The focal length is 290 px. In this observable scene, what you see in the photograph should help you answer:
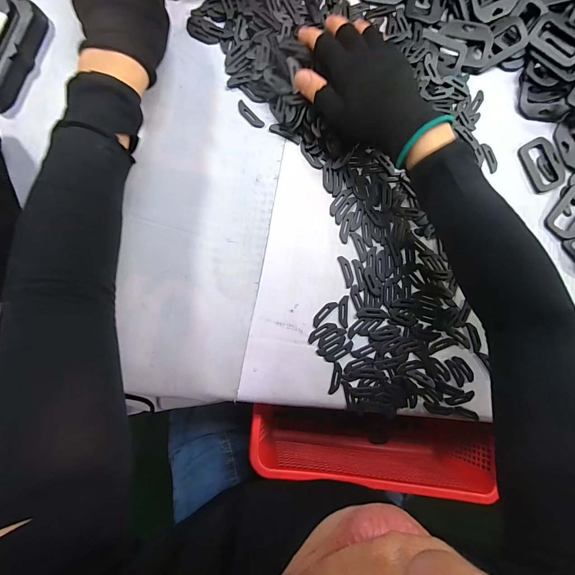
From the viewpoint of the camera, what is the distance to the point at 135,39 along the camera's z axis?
0.245 meters

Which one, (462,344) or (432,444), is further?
(432,444)

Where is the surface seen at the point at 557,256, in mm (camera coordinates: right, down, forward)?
(322, -37, 349)

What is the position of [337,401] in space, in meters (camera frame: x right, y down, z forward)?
(0.056, 0.126, 0.322)

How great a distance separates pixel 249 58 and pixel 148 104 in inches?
4.60

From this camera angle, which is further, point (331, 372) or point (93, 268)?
point (331, 372)

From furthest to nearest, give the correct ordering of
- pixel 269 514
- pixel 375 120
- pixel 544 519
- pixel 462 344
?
pixel 269 514 → pixel 462 344 → pixel 375 120 → pixel 544 519

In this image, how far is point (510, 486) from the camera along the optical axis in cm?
21.3

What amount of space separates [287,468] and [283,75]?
45.5 cm

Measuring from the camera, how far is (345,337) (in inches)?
12.67

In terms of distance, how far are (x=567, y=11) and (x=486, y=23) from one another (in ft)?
0.315

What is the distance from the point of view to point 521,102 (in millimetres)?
340

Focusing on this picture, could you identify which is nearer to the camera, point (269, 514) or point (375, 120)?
point (375, 120)

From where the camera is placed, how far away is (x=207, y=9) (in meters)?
0.309

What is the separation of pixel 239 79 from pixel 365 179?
0.172 meters

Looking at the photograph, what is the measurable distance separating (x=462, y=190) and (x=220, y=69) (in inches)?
10.88

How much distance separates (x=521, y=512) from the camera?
7.81 inches

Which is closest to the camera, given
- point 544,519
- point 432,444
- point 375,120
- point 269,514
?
point 544,519

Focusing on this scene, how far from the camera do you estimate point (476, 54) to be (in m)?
0.336

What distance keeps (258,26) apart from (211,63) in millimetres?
61

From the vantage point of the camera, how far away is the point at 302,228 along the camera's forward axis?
12.63 inches

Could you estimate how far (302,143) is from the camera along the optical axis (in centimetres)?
32.0

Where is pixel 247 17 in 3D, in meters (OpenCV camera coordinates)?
(-0.042, -0.282, 0.305)
